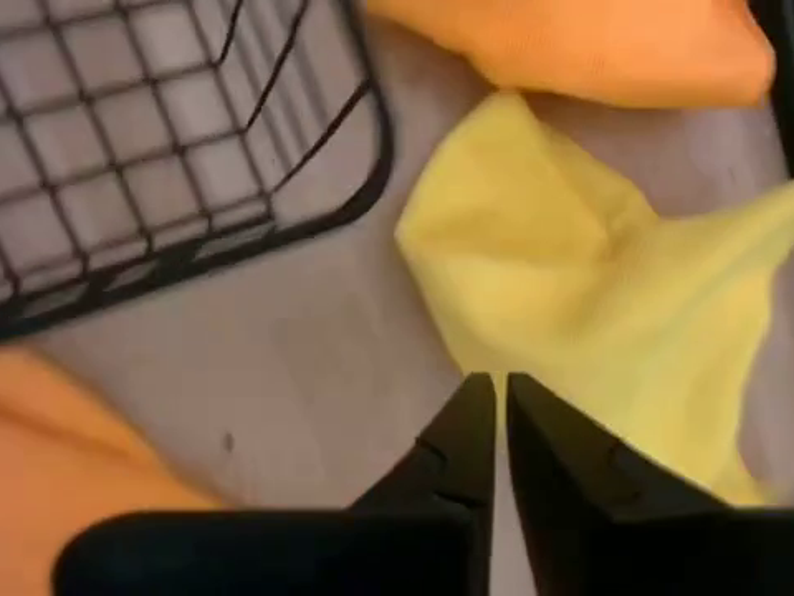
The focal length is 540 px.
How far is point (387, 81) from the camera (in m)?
0.238
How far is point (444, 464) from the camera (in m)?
0.067
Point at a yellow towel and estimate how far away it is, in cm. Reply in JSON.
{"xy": [591, 295], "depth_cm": 22.3}
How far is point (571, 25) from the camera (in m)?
0.209
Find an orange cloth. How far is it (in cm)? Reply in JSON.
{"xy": [621, 52], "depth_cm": 21.9}
